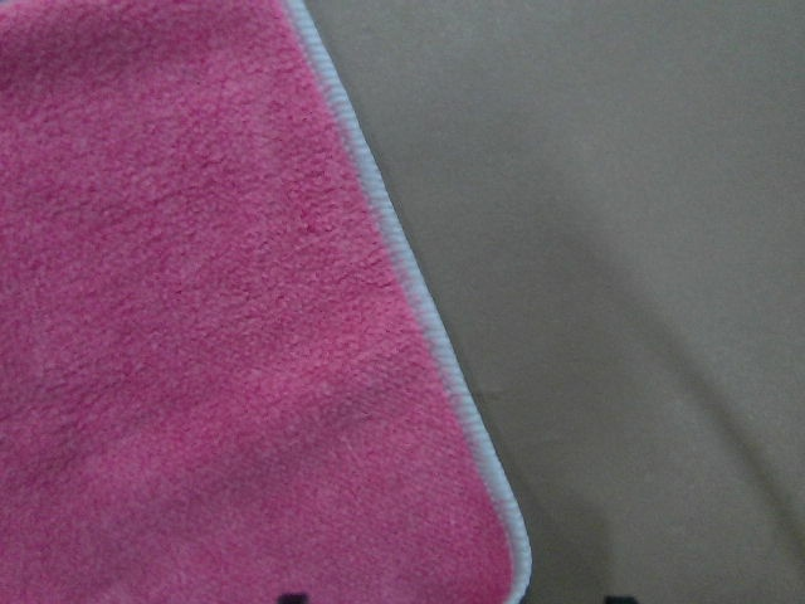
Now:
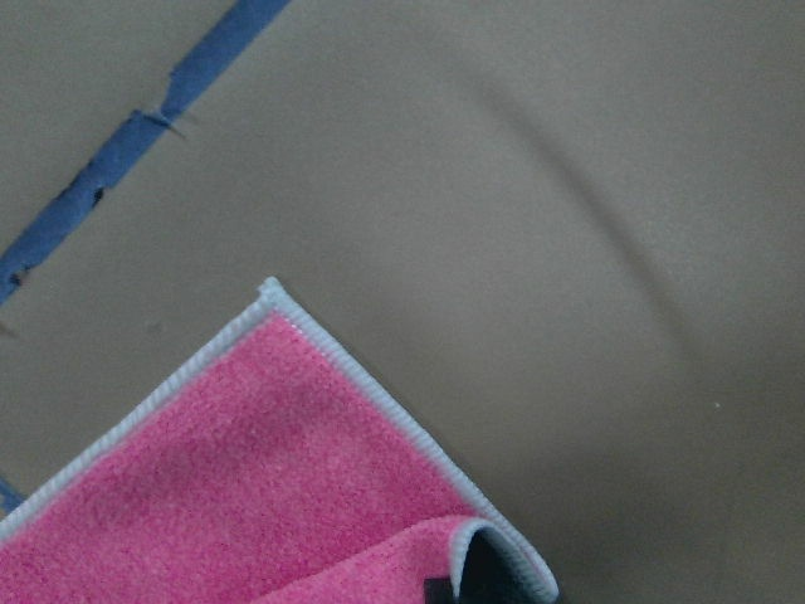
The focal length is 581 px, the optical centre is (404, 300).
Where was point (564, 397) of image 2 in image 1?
[626, 246]
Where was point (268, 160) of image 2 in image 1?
out of view
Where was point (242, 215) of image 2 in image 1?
out of view
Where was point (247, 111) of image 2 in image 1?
out of view
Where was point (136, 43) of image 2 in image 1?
out of view
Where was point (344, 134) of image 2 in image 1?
out of view
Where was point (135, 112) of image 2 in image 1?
out of view
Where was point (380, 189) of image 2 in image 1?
out of view
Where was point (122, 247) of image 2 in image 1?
out of view
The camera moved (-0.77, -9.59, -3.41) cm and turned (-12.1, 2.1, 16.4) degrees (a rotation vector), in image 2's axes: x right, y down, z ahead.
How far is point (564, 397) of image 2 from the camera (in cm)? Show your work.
Match in image 1: (626, 246)
Lens distortion: small
With the camera's turn undone = (626, 246) rotated by (12.1, -2.1, -16.4) degrees = (570, 60)
Disparity in y = 60 - 397 = -337 px
Pixels from centre = 60 - 300 = -240 px
Depth = (focal length × move down - pixels from centre × move ahead) / disparity = (581 × (-9.59) - (-240) × (-3.41)) / (-337) = (-5571.79 - 818.4) / (-337) = -6390.19 / (-337) = 19.0 cm
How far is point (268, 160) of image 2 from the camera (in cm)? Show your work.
Match in image 1: out of view, so can't triangulate
Estimated depth ≈ 17.3 cm
